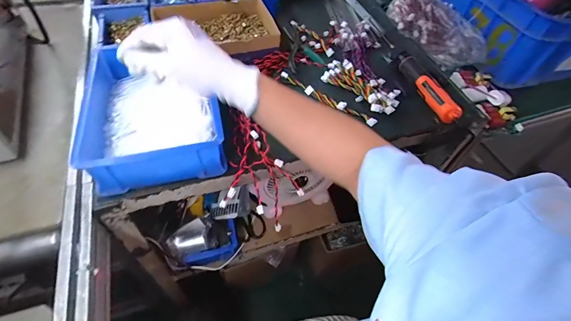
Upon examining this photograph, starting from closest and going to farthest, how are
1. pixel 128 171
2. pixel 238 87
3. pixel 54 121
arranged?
pixel 238 87
pixel 128 171
pixel 54 121

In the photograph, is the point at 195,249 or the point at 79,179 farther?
the point at 195,249

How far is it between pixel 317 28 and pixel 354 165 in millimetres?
586

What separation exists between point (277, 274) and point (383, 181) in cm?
94.0

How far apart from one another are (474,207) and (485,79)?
76.9 centimetres

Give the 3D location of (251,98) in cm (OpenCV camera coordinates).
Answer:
(-3.9, -7.1, 35.8)

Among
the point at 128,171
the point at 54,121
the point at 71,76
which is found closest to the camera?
the point at 128,171

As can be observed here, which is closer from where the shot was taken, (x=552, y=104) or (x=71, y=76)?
(x=71, y=76)

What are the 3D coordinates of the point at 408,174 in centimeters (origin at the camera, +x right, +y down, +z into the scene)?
(11.6, 1.3, 29.6)

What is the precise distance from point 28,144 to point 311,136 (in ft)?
1.710

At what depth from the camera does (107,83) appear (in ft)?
1.912

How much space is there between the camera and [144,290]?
1010 millimetres

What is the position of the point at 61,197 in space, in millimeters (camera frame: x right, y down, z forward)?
(-353, 59, 494)

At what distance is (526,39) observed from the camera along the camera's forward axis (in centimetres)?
77.9

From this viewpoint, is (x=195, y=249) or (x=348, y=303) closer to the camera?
(x=195, y=249)

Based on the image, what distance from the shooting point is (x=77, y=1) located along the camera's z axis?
2.974ft

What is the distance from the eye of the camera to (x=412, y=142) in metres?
0.648

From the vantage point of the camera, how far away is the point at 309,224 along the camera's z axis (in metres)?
0.896

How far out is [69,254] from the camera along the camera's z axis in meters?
0.444

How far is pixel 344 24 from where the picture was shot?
2.647 ft

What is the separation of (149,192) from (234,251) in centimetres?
38.1

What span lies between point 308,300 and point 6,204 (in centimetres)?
94.5

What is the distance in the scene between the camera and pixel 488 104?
755mm
